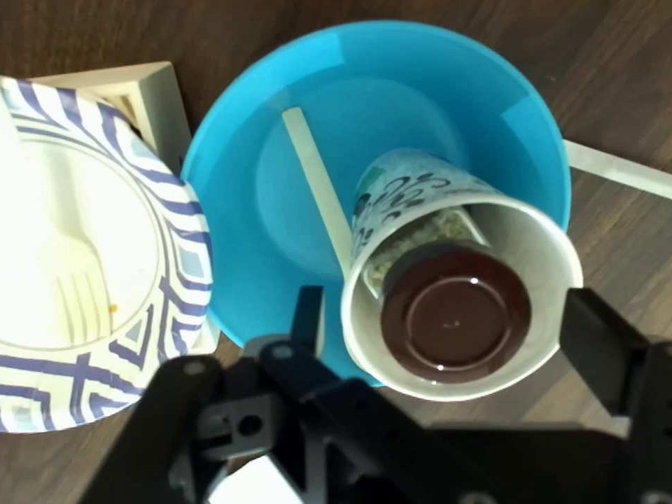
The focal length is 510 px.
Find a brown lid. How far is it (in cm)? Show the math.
Pixel: (457, 302)
Edge pixels: (382, 310), (530, 314)
Apparent span = √((530 − 382)² + (314 − 310)²) = 148 px
Actual span ≈ 4.3 cm
Depth = focal length × actual span ÷ apparent span = 510 × 4.3 ÷ 148 = 14.8 cm
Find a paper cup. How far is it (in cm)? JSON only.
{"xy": [414, 184], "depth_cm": 20.1}
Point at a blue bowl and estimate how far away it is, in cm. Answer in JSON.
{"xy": [395, 85], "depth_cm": 25.9}
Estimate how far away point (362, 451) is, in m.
0.081
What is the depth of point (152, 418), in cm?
9.4
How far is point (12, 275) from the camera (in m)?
0.232
